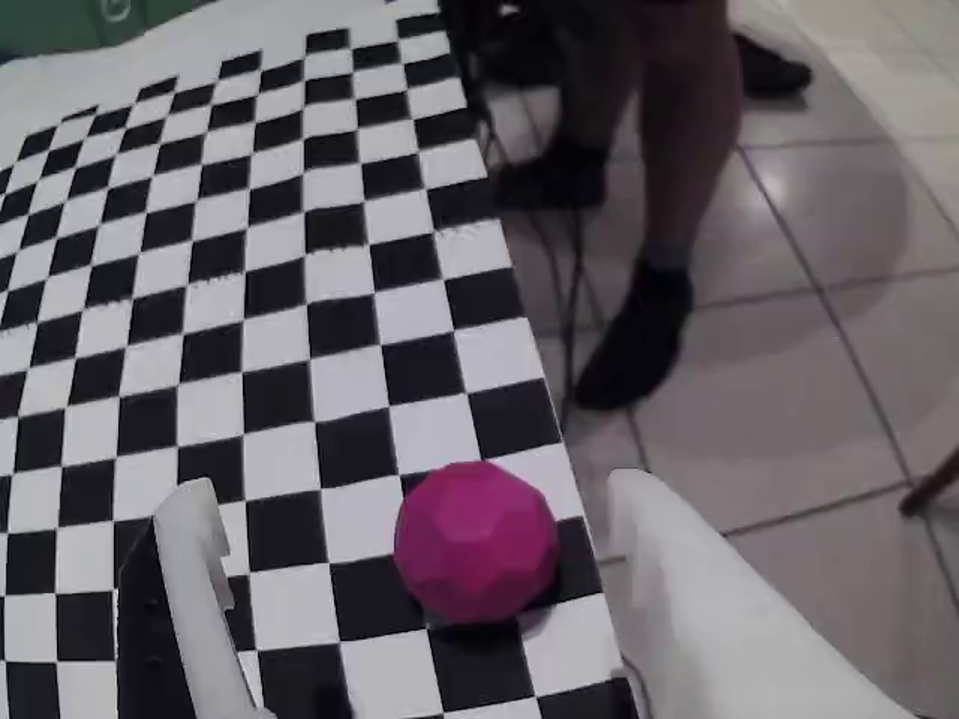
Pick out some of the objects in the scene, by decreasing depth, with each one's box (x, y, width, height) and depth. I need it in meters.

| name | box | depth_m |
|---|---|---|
| checkered cloth | [0, 7, 634, 712] | 0.235 |
| magenta faceted ball | [394, 461, 165, 162] | 0.152 |

